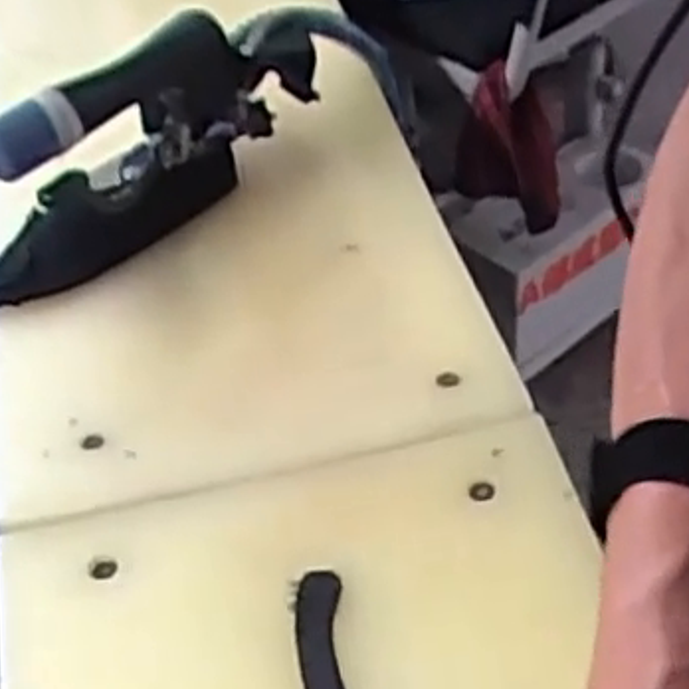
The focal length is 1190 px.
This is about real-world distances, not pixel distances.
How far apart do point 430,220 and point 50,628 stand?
1.036 feet

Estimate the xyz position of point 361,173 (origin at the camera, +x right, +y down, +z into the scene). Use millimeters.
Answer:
(11, -105, 740)

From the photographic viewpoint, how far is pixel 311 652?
500mm

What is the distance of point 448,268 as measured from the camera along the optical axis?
659 mm

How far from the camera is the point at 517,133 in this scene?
123.1 cm

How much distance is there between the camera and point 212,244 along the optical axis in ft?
2.347

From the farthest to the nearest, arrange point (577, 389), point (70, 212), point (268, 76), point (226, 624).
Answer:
point (577, 389), point (268, 76), point (70, 212), point (226, 624)

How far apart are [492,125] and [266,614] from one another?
813 mm

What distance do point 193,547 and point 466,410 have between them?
14.9cm

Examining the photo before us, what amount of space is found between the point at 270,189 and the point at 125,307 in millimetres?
129

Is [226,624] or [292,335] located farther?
[292,335]

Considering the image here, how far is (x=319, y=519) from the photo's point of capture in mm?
543

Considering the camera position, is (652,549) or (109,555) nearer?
(652,549)

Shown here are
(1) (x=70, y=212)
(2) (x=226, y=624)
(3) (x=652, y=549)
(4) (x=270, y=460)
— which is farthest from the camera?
(1) (x=70, y=212)

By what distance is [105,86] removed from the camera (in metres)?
0.699

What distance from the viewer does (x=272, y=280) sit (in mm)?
695

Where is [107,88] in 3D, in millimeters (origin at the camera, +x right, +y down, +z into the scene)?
(-133, -144, 697)

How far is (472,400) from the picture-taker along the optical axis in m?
0.591

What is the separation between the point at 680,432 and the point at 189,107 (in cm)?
45.5

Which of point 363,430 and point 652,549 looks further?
point 363,430

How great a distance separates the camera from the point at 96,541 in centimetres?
55.2

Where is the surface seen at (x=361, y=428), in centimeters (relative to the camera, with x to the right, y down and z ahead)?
(0.8, 4.1, 58.1)

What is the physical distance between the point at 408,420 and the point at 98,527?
155 millimetres
